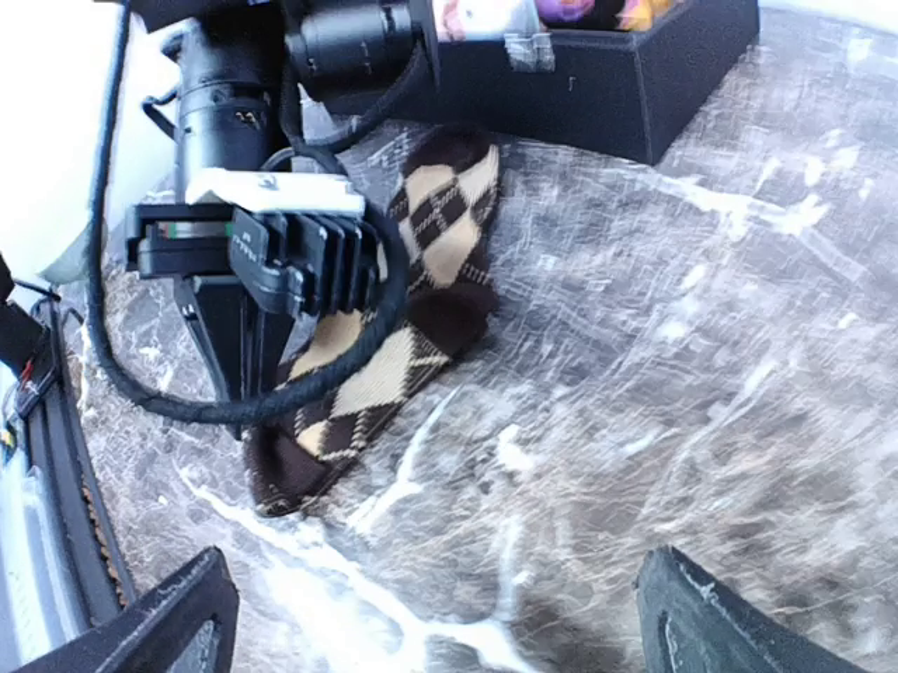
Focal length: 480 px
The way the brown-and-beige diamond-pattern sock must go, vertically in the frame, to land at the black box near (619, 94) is up.
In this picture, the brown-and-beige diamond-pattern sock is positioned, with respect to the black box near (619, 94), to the left.
